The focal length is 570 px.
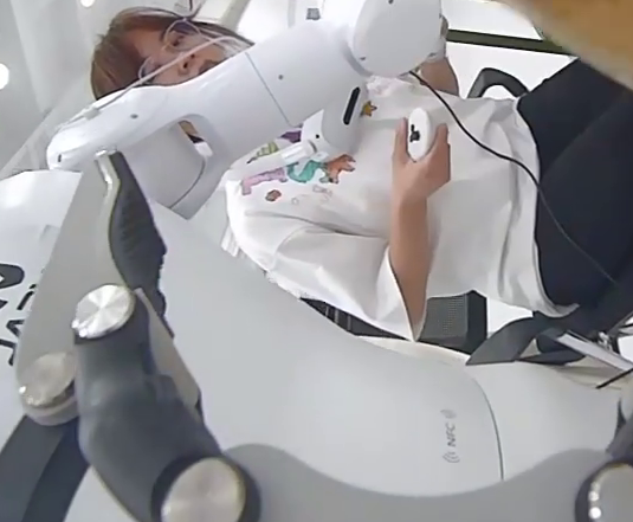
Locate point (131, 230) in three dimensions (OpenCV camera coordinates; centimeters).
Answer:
(-3.3, -0.6, 11.0)

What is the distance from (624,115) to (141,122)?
0.605m

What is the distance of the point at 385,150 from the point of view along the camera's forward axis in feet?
2.834

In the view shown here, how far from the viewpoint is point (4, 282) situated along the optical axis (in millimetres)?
340

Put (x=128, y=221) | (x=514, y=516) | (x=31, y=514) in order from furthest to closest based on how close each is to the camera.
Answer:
(x=128, y=221) > (x=31, y=514) > (x=514, y=516)

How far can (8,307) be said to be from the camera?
33.1 centimetres

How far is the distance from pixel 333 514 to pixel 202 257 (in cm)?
36.6

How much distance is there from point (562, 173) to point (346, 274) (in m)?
0.353

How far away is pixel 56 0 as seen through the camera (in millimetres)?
5548

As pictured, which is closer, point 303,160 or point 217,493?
point 217,493

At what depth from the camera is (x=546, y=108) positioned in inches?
32.80

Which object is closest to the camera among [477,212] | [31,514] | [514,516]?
[514,516]

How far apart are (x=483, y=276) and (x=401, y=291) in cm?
15.0

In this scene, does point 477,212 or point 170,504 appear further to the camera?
point 477,212

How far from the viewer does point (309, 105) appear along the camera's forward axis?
549 millimetres

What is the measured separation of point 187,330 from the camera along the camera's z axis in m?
0.375

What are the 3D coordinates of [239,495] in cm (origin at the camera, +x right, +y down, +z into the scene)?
(-0.8, 2.3, 6.7)

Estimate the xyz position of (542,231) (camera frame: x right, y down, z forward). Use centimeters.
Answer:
(32.5, -3.7, 81.6)

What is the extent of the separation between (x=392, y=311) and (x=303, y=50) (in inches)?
18.12

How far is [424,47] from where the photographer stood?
0.516 meters

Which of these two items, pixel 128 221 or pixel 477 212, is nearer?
pixel 128 221

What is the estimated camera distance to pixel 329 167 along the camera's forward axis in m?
0.869
